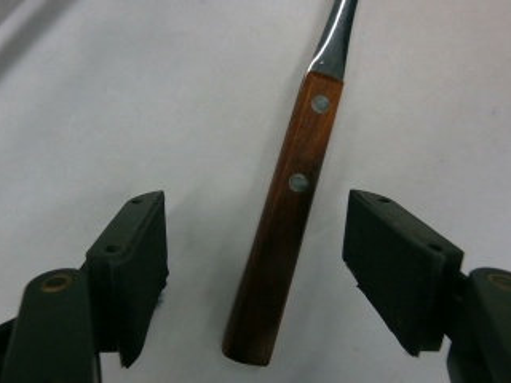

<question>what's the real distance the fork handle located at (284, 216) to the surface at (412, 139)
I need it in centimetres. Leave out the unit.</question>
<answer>6.1</answer>
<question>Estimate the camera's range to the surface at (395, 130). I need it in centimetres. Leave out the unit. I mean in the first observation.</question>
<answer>12.8</answer>
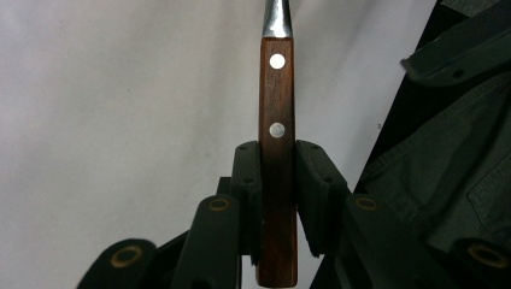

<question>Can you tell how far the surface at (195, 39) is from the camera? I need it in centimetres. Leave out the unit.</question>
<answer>15.0</answer>
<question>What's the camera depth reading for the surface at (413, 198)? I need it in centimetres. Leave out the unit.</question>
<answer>22.5</answer>
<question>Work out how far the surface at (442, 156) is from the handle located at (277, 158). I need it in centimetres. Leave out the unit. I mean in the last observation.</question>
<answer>20.3</answer>
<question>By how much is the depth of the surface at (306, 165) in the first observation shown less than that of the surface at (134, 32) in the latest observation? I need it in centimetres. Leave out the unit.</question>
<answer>4.5</answer>
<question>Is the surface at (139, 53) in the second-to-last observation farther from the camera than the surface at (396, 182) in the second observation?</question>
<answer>Nope.</answer>
